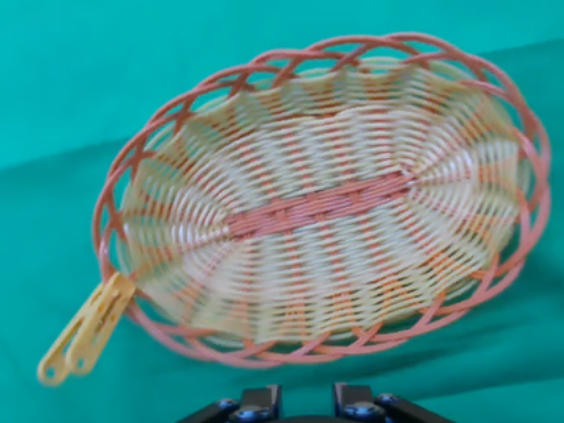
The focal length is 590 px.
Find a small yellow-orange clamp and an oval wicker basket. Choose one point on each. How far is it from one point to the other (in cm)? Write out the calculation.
Small yellow-orange clamp: at (86, 331), depth: about 26.1 cm
Oval wicker basket: at (327, 198), depth: about 31.3 cm
Offset in the image plane: about 12.3 cm
Depth offset = 31.3 - 26.1 = 5.2 cm
Straight-line distance = sqrt(offset in the image plane^2 + depth offset^2) = sqrt(12.3^2 + 5.2^2) = 13.4 cm
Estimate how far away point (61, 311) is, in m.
0.337
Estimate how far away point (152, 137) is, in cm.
30.2
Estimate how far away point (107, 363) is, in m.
0.336
